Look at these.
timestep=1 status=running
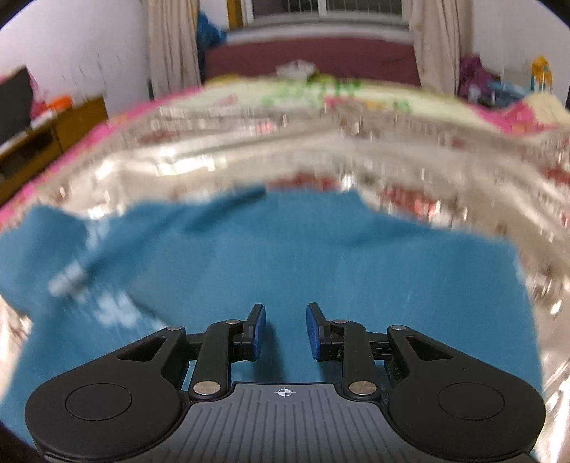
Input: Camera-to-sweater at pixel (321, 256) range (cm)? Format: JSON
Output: {"value_cm": 21.6}
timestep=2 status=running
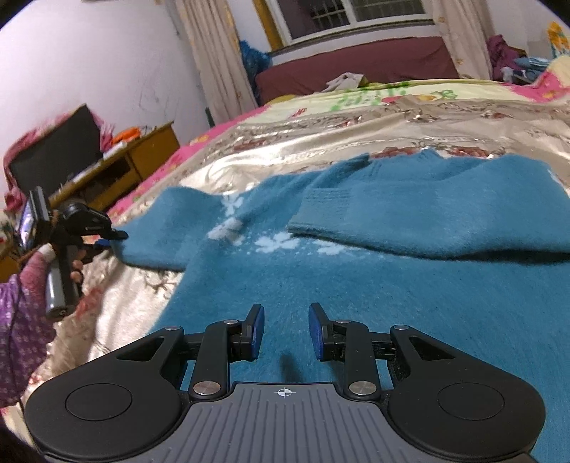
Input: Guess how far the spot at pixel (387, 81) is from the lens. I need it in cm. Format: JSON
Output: {"value_cm": 149.6}
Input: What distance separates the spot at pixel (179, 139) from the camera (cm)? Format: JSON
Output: {"value_cm": 199.1}
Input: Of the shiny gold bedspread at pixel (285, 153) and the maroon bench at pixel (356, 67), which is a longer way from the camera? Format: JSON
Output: {"value": "maroon bench"}
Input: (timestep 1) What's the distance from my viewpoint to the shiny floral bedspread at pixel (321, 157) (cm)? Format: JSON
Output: {"value_cm": 37.7}
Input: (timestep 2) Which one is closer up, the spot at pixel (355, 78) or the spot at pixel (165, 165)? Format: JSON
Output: {"value": "spot at pixel (165, 165)"}
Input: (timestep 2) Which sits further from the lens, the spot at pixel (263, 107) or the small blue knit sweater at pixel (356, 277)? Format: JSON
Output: {"value": "spot at pixel (263, 107)"}
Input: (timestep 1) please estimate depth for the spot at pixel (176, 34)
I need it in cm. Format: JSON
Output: {"value_cm": 143.0}
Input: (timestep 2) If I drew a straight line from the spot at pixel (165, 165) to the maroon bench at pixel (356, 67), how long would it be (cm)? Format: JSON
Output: {"value_cm": 152.4}
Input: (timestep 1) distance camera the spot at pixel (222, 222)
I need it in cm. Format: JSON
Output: {"value_cm": 25.5}
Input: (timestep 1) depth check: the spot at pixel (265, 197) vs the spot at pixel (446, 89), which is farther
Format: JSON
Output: {"value": "spot at pixel (446, 89)"}
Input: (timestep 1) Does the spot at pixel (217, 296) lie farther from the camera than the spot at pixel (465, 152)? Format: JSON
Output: {"value": false}
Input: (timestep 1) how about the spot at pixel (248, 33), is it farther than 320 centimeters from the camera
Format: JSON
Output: {"value": false}
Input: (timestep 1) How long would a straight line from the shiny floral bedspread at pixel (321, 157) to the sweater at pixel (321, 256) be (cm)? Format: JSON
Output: {"value_cm": 21.5}
